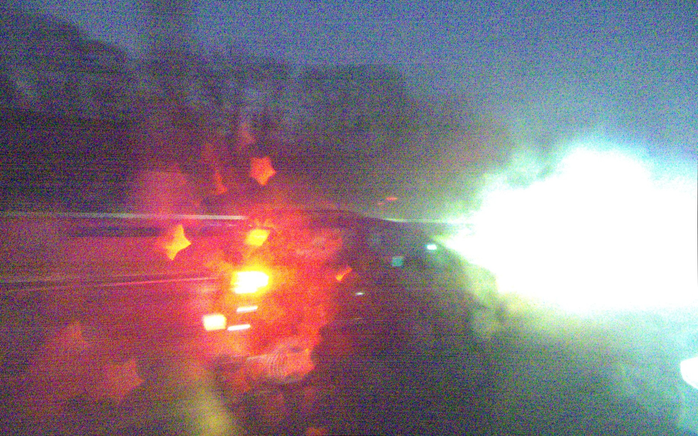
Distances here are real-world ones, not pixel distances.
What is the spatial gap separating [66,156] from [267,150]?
25.3 m

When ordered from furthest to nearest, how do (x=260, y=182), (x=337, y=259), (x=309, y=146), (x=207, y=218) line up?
(x=309, y=146) → (x=260, y=182) → (x=337, y=259) → (x=207, y=218)

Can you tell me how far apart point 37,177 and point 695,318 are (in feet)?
131

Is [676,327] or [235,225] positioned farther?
[676,327]

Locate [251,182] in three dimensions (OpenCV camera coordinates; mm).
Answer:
(-11499, -4203, 41011)

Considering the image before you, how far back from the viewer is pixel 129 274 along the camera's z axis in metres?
2.57

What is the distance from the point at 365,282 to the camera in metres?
3.54

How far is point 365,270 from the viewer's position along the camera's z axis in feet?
12.0

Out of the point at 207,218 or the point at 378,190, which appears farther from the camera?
the point at 378,190

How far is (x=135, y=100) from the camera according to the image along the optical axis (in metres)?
1.17

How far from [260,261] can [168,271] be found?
38.6 inches

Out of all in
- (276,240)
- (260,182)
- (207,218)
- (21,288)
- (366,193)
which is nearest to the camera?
(207,218)

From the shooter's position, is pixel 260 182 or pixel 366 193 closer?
pixel 260 182

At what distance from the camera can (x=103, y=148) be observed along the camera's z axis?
36446 mm

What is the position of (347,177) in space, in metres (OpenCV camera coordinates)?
(-0.59, -5.47, 47.79)

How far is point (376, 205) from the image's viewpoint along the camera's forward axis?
46232 millimetres

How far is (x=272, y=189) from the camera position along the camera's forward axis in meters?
40.8

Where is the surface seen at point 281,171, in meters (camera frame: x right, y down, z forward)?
(-8.82, -5.94, 44.73)

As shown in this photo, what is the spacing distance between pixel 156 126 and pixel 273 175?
33.3 m

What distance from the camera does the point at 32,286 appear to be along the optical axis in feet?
25.3

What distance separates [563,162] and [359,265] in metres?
83.3

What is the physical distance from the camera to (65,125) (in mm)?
42458

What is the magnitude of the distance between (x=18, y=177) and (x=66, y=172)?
3.55 metres
